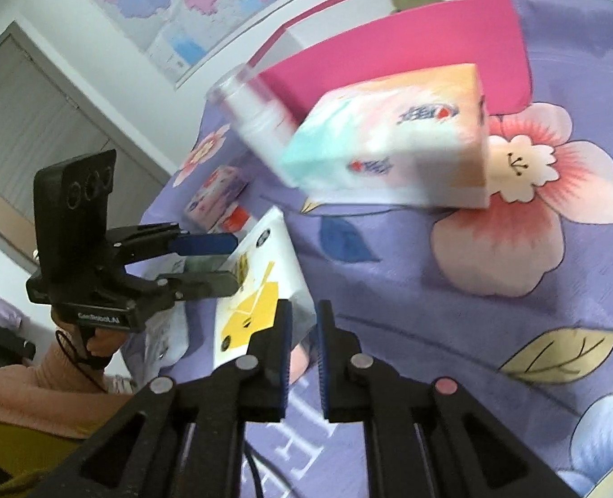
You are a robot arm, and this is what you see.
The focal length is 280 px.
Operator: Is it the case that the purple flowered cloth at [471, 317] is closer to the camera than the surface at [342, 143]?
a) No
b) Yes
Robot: b
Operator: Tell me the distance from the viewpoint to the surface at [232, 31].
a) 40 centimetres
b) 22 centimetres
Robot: a
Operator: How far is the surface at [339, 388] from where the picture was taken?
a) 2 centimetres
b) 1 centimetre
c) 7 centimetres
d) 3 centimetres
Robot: c
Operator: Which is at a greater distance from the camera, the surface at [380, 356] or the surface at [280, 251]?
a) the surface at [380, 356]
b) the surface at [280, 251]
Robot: b
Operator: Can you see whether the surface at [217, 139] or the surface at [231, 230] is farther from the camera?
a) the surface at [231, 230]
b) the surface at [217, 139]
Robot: b
